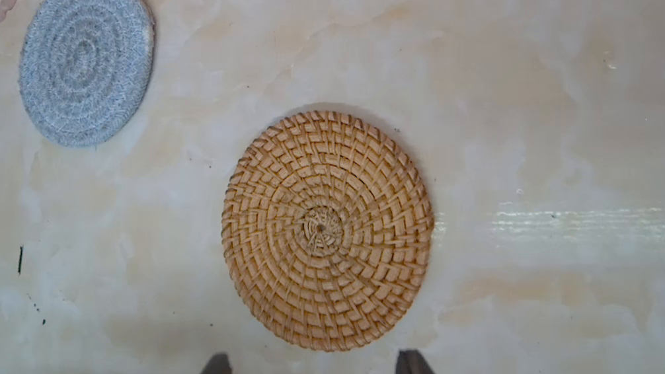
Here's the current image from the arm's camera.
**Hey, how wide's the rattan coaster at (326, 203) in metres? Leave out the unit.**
0.105

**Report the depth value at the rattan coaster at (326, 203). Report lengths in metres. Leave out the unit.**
0.218

